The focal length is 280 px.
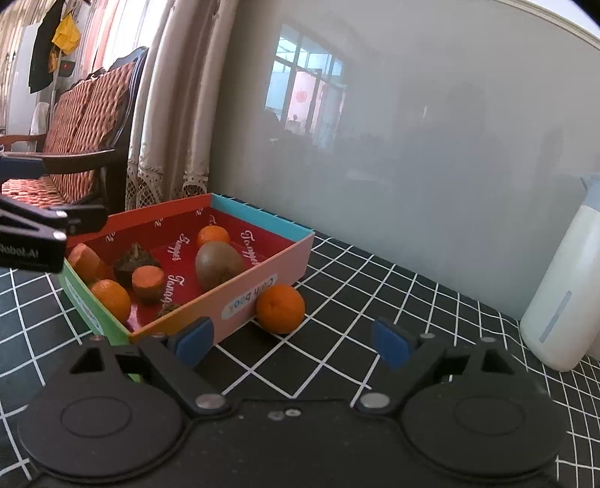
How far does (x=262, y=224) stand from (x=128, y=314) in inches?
8.14

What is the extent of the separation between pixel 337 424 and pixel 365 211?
0.458 meters

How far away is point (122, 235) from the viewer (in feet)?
0.892

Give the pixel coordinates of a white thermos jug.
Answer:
[563, 300]

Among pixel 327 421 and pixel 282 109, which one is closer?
pixel 327 421

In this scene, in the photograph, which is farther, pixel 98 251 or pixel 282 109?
pixel 282 109

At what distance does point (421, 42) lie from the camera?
33.8cm

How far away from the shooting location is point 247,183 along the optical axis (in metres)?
0.612

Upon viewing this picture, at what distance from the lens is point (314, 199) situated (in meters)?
0.529

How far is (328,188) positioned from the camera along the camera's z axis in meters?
0.508

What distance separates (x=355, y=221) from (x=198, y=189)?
377 mm

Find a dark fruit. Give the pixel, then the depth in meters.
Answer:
(135, 260), 0.242 meters

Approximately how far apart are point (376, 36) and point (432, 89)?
0.482ft

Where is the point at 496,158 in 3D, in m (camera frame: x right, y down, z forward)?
(0.315, -0.148, 0.332)

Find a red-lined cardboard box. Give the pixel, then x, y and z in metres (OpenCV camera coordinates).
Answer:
[262,277], at (-0.028, 0.020, 0.239)

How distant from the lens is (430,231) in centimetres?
42.1

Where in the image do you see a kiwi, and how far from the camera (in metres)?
[218, 264], 0.253 metres

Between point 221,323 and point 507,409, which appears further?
point 221,323

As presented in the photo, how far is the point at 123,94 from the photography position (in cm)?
59.3

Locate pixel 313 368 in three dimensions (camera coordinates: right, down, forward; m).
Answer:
(0.016, 0.094, 0.217)

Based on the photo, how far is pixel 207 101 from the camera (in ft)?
1.773
